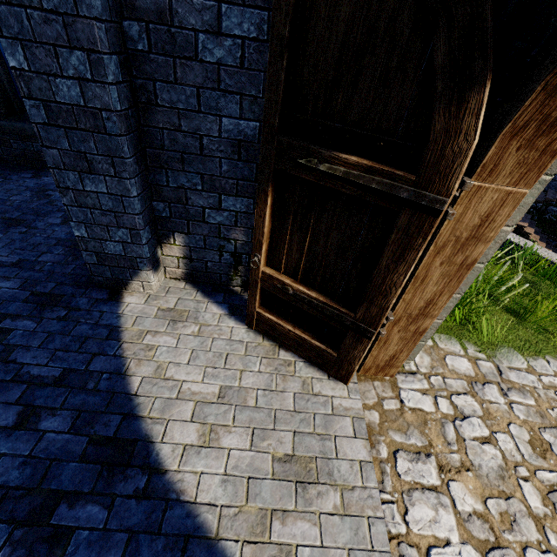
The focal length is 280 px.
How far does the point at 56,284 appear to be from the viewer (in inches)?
138

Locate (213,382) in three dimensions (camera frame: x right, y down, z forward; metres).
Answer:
(-0.65, 1.04, 2.79)

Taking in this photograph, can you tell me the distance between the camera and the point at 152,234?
10.8 feet

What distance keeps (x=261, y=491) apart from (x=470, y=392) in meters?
2.50

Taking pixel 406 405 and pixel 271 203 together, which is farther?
pixel 406 405

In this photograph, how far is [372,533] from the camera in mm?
2059

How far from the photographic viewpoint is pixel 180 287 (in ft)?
12.3

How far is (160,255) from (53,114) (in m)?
1.71

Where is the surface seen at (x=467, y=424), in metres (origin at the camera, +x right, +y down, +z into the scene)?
(1.92, 1.48, 2.83)

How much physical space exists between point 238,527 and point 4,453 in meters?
1.87

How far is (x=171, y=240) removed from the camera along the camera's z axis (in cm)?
343

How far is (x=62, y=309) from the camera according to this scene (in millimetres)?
3229

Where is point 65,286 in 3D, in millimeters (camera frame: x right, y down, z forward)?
(-2673, 104, 3498)

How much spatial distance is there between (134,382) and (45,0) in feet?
9.85

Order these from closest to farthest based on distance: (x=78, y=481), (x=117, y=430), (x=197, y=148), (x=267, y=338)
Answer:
(x=78, y=481)
(x=117, y=430)
(x=197, y=148)
(x=267, y=338)

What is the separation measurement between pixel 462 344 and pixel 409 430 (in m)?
1.61

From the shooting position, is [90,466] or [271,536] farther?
[90,466]

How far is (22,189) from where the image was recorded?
204 inches

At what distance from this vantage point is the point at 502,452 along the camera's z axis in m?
2.66

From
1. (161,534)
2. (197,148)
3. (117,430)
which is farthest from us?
(197,148)

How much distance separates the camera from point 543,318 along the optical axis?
4234 mm

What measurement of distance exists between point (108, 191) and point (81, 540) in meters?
2.77
